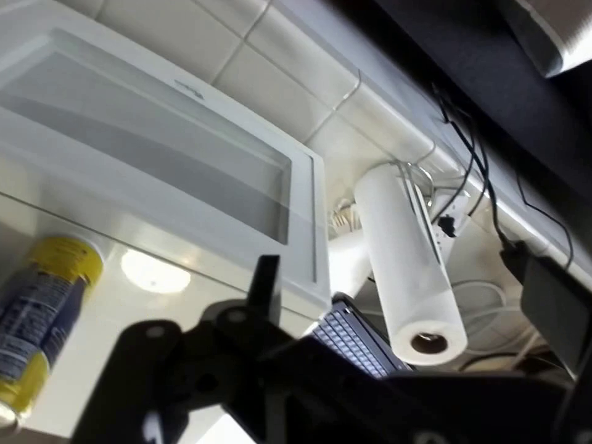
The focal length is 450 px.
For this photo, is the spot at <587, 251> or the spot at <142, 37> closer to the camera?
the spot at <142, 37>

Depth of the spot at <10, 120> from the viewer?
about 36.5cm

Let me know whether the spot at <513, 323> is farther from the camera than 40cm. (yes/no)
yes

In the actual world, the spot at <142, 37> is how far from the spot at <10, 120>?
about 26.9cm

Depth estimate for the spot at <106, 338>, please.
about 46.9cm

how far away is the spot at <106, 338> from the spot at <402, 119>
about 46.8cm

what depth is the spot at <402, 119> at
about 64.0cm

